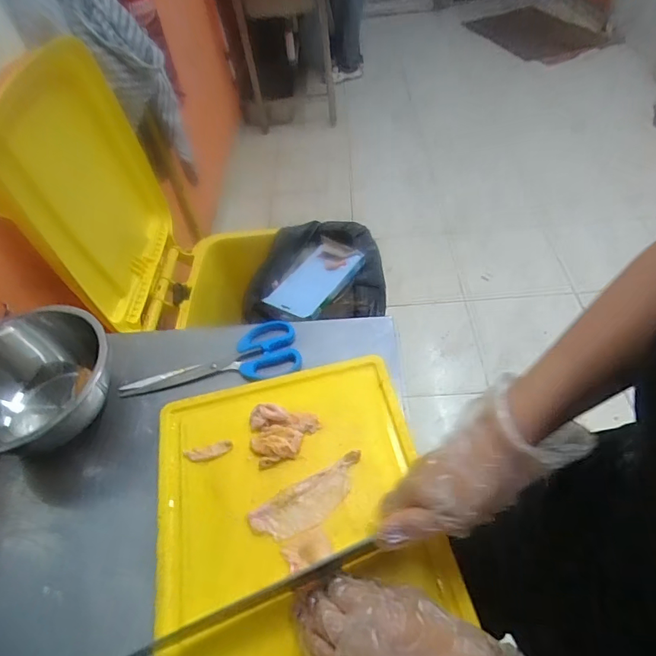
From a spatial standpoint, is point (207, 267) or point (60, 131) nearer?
point (60, 131)

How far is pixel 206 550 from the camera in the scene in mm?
385

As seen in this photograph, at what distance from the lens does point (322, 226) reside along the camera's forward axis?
1.017 m

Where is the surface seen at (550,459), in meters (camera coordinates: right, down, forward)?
(0.145, 0.086, 0.291)

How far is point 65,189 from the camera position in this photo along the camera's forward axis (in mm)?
825

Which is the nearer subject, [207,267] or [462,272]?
[207,267]

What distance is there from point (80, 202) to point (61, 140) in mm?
109

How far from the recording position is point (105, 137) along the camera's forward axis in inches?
33.80

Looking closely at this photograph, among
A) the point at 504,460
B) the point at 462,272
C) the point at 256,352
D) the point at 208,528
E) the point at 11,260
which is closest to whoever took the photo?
the point at 504,460

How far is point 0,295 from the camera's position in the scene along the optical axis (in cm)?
62.7

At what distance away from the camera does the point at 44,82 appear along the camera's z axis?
0.746m

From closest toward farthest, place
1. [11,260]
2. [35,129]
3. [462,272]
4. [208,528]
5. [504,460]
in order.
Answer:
[504,460], [208,528], [11,260], [35,129], [462,272]

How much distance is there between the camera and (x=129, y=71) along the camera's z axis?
0.907m

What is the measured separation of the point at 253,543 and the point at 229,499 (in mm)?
46

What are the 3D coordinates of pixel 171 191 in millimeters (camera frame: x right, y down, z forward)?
(-424, -369, 1209)

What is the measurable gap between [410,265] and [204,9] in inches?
55.11

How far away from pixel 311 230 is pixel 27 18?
63.9 cm

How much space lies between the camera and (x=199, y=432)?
46.0cm

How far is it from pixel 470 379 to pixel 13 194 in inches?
48.76

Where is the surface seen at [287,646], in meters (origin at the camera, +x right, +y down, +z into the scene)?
(-0.030, 0.241, 0.339)

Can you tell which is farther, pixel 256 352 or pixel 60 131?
pixel 60 131

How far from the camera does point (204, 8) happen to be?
1902 millimetres

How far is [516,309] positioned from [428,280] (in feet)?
1.649
